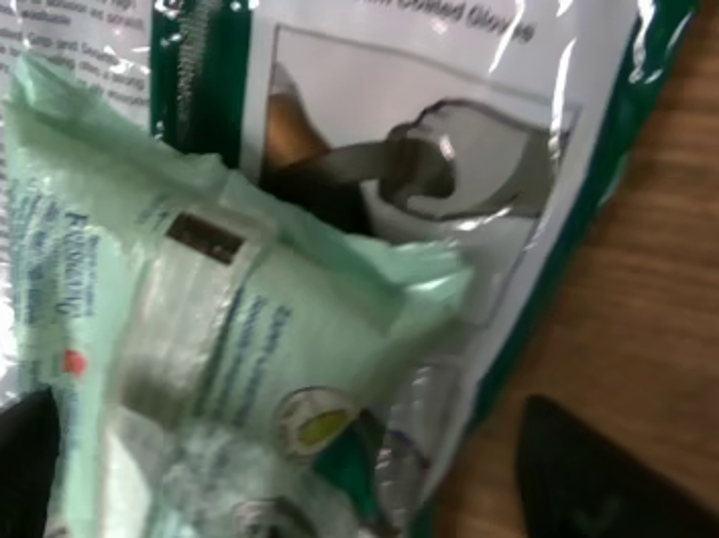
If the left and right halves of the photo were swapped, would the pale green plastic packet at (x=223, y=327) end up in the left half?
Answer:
no
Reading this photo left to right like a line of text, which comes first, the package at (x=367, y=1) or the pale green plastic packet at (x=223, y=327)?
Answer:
the pale green plastic packet
